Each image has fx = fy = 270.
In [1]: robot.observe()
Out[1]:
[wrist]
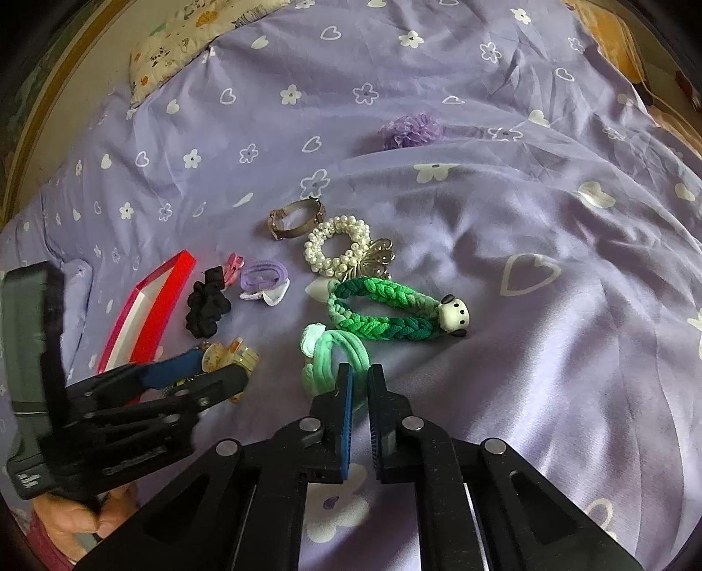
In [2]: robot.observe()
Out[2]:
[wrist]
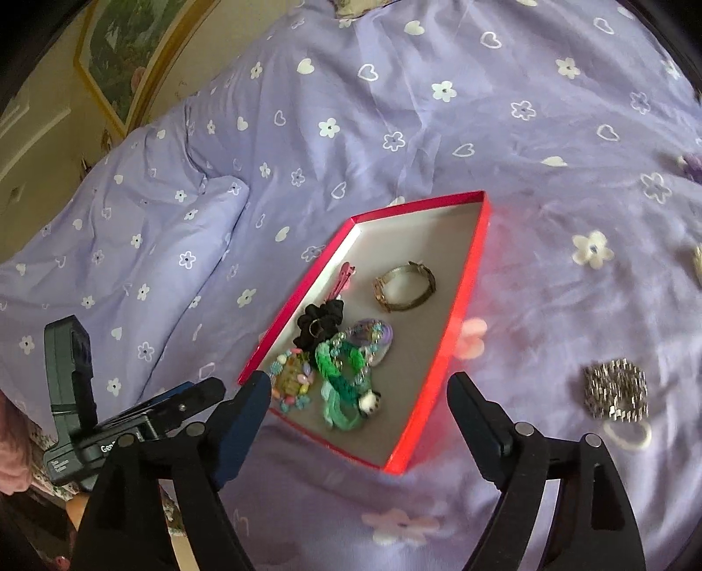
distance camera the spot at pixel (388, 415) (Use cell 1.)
8.4 cm

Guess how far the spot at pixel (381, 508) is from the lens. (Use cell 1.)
8.7 cm

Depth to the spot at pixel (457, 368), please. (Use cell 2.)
17.8 cm

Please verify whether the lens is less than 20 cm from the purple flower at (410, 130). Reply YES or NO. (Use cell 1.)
NO

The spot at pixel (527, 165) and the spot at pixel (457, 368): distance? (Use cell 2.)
27.2 cm

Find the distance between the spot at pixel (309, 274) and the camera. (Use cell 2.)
34.7 cm

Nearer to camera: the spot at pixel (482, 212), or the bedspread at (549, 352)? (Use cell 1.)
The bedspread at (549, 352)

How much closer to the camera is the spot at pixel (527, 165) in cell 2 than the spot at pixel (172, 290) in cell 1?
4.8 cm

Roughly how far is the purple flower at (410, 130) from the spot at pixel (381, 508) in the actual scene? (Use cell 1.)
33.2 cm

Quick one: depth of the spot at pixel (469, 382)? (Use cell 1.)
10.6 cm

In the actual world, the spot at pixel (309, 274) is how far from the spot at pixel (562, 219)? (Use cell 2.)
30.4 cm

